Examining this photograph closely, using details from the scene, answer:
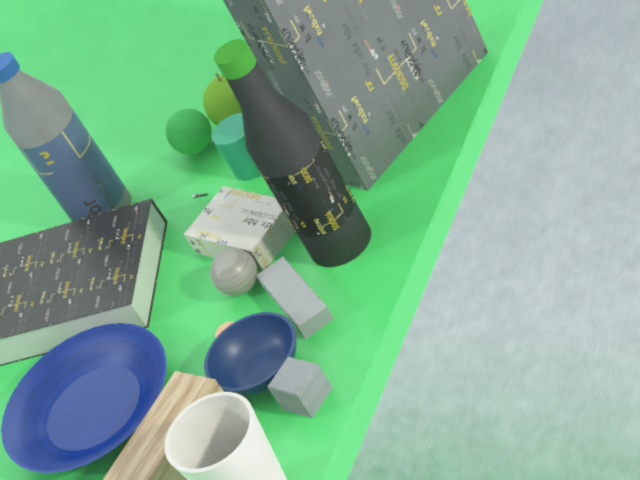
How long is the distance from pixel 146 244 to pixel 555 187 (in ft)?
3.124

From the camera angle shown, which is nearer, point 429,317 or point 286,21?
point 286,21

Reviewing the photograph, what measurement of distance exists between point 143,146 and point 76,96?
0.168 metres

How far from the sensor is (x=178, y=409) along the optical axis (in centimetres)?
126.3

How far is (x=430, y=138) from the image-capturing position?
1.448 m

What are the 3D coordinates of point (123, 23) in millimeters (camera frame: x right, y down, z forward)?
(-233, -257, 1833)

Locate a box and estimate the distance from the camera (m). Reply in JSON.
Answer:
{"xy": [241, 226], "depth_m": 1.425}

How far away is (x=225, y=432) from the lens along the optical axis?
1205 millimetres

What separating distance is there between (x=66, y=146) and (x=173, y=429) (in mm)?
415

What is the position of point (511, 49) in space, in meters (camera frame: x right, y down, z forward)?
(0.187, -0.186, 1.508)

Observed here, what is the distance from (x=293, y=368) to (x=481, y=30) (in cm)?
45.2

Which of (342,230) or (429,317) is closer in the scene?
(342,230)

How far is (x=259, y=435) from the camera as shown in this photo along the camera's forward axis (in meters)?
1.157

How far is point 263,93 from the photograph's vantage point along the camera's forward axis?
1.268 m

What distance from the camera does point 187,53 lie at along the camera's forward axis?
68.02 inches

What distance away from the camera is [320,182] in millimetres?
1318

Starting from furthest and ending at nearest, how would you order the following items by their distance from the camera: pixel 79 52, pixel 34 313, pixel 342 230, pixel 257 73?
pixel 79 52
pixel 34 313
pixel 342 230
pixel 257 73

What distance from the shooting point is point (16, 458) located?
1340 mm
